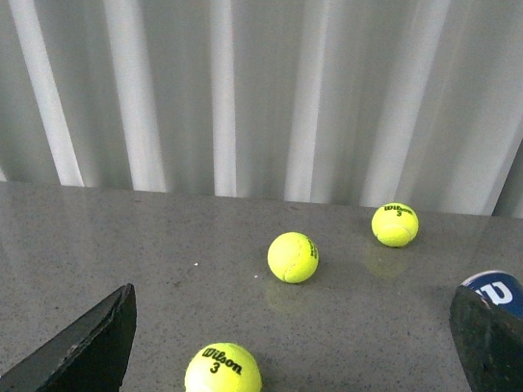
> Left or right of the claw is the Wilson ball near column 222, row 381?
The answer is left.
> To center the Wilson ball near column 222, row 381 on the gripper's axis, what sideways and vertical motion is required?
It's 3.5 centimeters to the left and 20.6 centimeters down.
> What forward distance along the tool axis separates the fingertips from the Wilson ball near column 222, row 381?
That'd be 13.1 centimeters.
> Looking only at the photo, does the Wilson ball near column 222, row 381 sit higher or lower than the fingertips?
In the photo, the Wilson ball near column 222, row 381 appears lower than the fingertips.
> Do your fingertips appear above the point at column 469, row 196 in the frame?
No.
